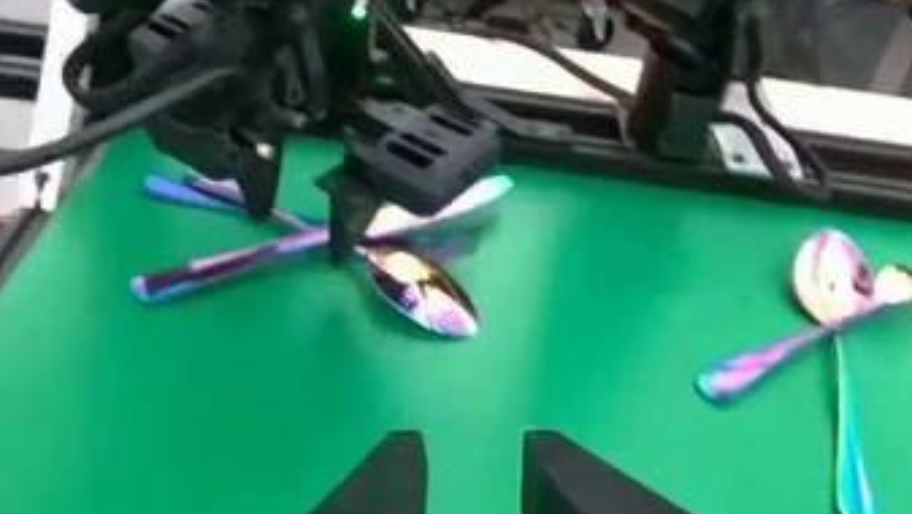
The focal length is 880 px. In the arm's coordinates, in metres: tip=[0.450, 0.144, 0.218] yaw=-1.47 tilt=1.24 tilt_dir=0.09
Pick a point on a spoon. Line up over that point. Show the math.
Spoon: pixel (415, 282)
Going straight down, the gripper lands: below the image
Offset right in the image: about 0.009 m
Offset up in the image: about 0.286 m
Image right, in the arm's axes = (cos(yaw), sin(yaw)) = (cos(-1.47), sin(-1.47)) = (0.101, -0.995)
Image up, in the arm's axes = (-sin(yaw), cos(yaw)) = (0.995, 0.101)
Move = offset right * image right + offset up * image up = 0.009 * (0.101, -0.995) + 0.286 * (0.995, 0.101) = (0.285, 0.020) m
Target = tip + move = (0.450, 0.144) + (0.285, 0.020) = (0.735, 0.164) m
Length of the move = sqrt(0.285^2 + 0.020^2) = 0.286 m
Already lined up (within 0.02 m)? 0.286 >= 0.02, so no
